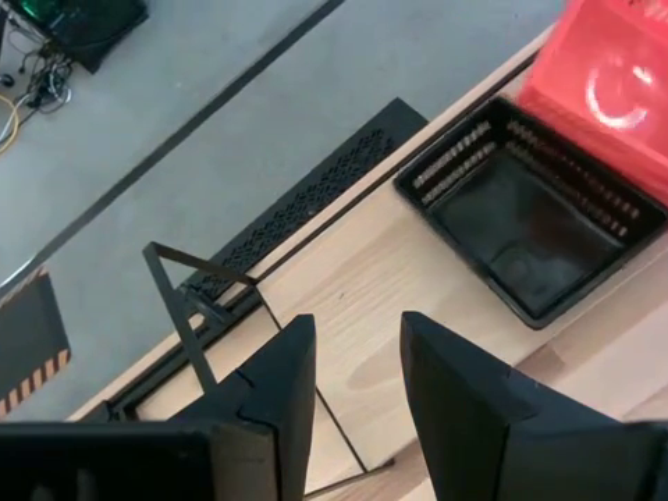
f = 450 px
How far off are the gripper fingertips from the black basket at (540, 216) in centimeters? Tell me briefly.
31.4 centimeters in a straight line.
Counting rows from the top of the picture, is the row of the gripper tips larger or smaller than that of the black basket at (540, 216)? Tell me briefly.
The row number is larger for the gripper tips.
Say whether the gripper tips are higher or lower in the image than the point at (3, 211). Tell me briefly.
In the image, the gripper tips appear lower than the point at (3, 211).
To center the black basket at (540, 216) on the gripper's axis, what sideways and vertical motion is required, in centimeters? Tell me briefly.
Move the gripper 17.3 centimeters right and 4.0 centimeters down.
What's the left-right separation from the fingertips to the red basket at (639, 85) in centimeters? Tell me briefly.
Something like 25.6 centimeters right.
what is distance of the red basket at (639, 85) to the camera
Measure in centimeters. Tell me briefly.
The camera is 36.7 centimeters from the red basket at (639, 85).
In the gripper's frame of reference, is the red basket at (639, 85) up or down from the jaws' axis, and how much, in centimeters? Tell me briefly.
You'd move 6.1 centimeters up.
